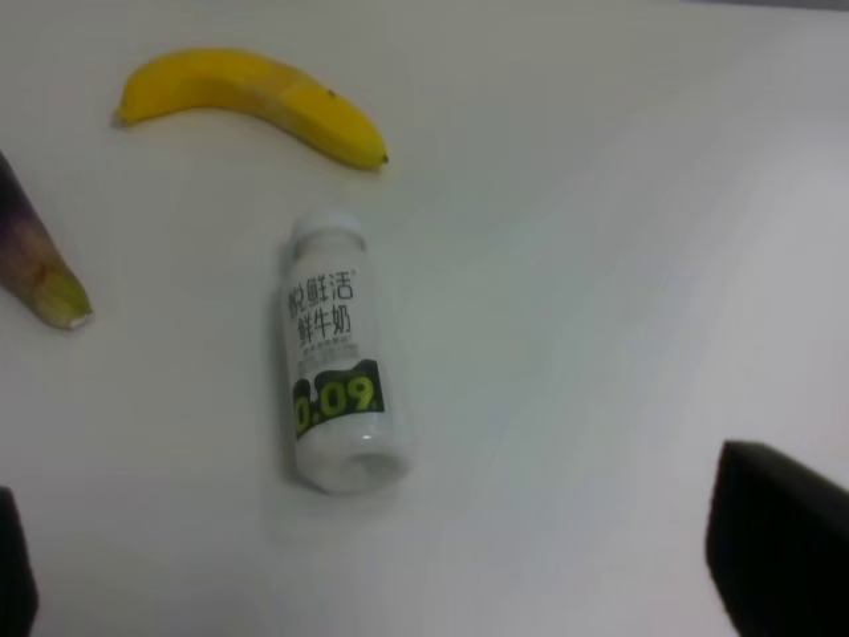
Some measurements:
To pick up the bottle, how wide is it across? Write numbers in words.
Forty-six millimetres.

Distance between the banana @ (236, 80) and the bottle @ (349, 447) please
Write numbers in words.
Two hundred seventy-six millimetres.

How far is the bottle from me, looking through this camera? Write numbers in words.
Three hundred fifty-two millimetres.

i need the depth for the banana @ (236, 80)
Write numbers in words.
Five hundred twelve millimetres.

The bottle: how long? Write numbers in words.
One hundred forty-nine millimetres.

